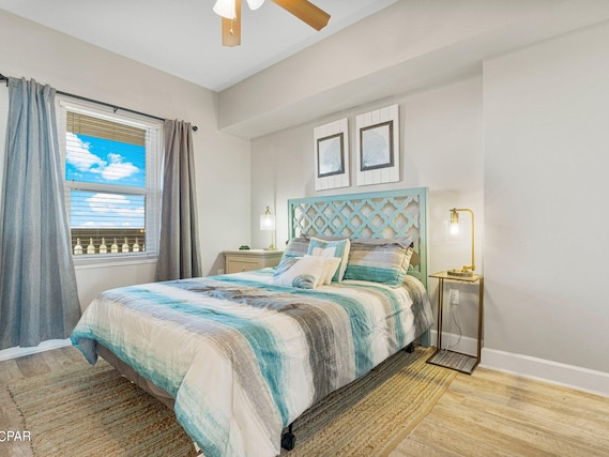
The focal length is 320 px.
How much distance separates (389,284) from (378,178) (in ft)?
3.84

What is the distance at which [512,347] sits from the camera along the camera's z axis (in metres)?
2.37

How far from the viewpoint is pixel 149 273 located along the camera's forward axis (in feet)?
11.4

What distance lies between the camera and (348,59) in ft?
9.26

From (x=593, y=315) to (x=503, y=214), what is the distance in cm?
82

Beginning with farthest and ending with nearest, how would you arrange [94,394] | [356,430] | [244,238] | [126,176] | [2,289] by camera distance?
[244,238], [126,176], [2,289], [94,394], [356,430]

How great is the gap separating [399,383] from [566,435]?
0.86 m

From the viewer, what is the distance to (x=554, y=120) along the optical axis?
2216 mm

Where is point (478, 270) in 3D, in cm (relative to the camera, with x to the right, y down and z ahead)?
(142, 34, 266)

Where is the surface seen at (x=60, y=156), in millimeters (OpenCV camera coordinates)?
(-2247, -661, 2899)

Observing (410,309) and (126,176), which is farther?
(126,176)

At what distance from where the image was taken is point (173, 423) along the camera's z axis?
1713 mm

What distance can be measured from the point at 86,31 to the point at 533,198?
13.0 feet

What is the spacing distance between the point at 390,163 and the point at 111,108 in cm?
283

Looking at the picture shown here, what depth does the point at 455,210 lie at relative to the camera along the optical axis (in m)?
2.57

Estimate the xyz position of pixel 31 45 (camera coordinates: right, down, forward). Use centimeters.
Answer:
(-234, -157, 270)

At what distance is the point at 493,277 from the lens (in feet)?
8.05

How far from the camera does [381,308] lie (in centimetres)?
214

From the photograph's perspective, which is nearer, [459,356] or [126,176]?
[459,356]

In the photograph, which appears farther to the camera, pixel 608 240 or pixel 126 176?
pixel 126 176

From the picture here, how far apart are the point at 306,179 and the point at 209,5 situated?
6.38ft

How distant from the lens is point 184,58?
332 centimetres

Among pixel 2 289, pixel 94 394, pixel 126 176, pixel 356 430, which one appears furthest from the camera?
pixel 126 176
